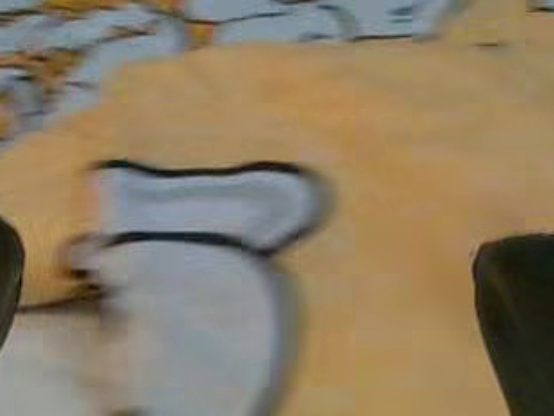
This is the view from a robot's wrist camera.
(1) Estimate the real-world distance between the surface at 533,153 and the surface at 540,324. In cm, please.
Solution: That's roughly 21.8 cm.
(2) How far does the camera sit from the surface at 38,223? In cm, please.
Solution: Its depth is about 35.4 cm.
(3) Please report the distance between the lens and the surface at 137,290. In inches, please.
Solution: It's roughly 11.8 in from the lens.
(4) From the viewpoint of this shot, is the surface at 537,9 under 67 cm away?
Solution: yes
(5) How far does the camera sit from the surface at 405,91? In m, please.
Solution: 0.339 m or so.
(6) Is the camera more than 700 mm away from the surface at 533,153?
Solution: no
